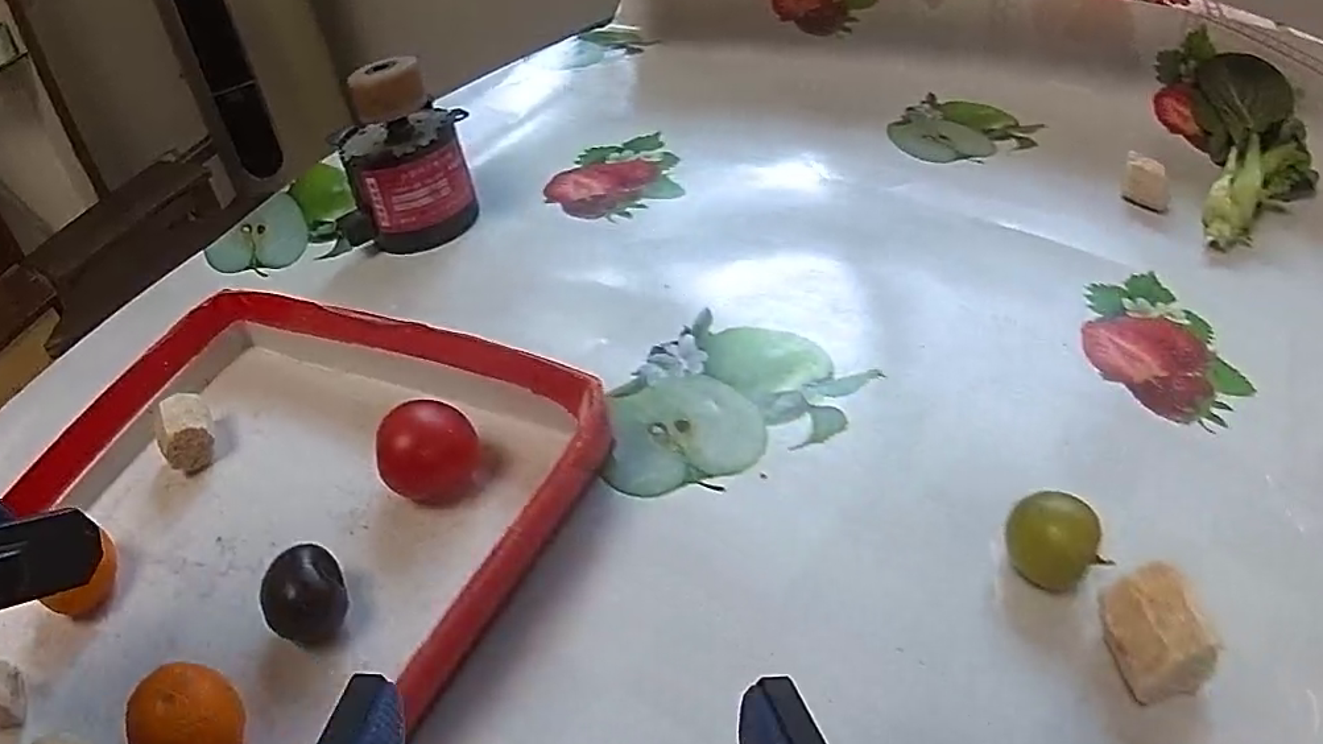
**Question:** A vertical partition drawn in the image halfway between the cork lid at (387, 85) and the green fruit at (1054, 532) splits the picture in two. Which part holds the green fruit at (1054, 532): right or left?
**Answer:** Right

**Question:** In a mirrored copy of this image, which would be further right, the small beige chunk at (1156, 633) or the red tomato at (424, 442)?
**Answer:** The red tomato

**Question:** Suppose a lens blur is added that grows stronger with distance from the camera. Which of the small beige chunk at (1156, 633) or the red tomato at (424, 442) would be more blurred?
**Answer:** The red tomato

